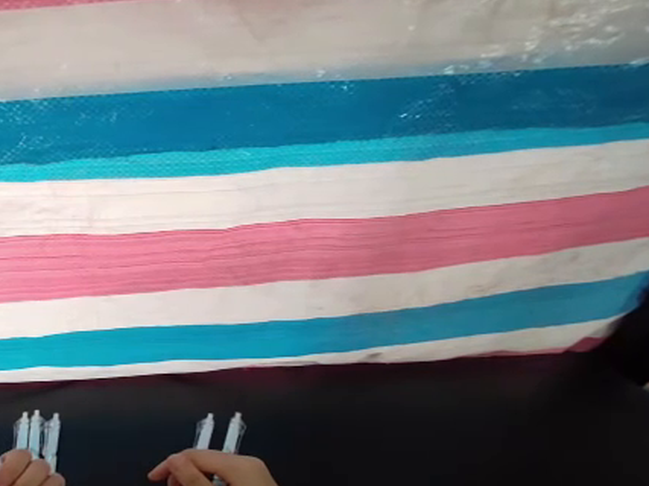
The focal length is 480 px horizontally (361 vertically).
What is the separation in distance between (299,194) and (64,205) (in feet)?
0.537

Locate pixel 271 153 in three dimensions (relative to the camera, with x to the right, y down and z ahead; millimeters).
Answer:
(-32, -76, 329)

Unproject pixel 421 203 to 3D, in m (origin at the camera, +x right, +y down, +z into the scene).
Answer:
(0.062, -0.037, 0.414)

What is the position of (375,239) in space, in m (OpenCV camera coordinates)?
(0.034, -0.003, 0.420)

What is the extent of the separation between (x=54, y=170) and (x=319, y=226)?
203 millimetres

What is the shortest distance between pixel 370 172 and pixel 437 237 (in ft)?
0.341

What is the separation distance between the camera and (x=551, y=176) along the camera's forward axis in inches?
17.83

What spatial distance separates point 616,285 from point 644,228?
112 mm

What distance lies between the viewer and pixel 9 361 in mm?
383

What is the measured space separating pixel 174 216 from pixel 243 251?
0.072m

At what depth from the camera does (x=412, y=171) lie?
38.8 cm

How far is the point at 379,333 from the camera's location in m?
0.536

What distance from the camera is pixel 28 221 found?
0.970ft

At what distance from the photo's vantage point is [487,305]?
1.864ft

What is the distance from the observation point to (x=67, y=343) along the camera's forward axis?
0.385m

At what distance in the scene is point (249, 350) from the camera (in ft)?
1.589

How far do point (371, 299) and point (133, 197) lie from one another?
255mm

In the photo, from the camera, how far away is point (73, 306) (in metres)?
0.348
